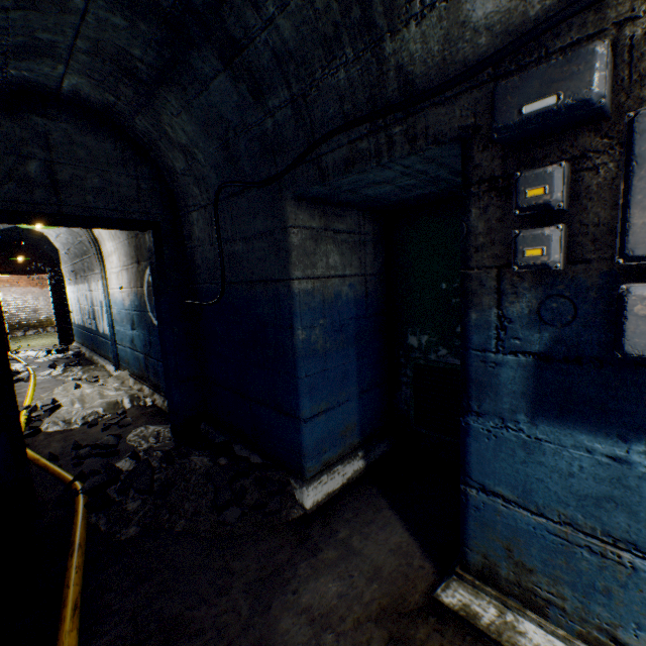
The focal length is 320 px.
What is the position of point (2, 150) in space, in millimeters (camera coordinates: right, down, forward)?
(-2279, -1224, 2297)

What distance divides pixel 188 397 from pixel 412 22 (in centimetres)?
334

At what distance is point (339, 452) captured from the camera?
2555 millimetres

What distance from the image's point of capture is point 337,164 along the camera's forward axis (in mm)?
1733

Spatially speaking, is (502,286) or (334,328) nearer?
(502,286)

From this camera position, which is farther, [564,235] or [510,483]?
[510,483]

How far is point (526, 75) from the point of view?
3.20 feet

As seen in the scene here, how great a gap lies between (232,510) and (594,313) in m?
2.24

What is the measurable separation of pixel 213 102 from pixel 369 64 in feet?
3.91

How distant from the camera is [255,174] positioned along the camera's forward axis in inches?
87.2

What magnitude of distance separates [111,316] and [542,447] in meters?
6.49

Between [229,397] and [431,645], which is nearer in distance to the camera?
[431,645]

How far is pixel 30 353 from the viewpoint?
817 centimetres

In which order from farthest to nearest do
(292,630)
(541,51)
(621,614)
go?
(292,630) > (621,614) > (541,51)

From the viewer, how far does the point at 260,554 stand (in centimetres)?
190

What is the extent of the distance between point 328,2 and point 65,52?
1789 mm

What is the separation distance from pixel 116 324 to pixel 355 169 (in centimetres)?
559

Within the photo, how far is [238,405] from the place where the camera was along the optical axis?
9.52 ft

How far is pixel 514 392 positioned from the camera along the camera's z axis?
1.28 meters

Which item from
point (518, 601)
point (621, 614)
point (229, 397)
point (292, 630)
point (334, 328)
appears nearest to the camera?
point (621, 614)

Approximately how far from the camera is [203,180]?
2.69 metres

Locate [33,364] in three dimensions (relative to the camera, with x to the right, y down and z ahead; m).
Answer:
(-6.37, 0.92, 7.11)

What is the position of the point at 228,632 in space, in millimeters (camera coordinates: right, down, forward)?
(-435, 1426, 1489)
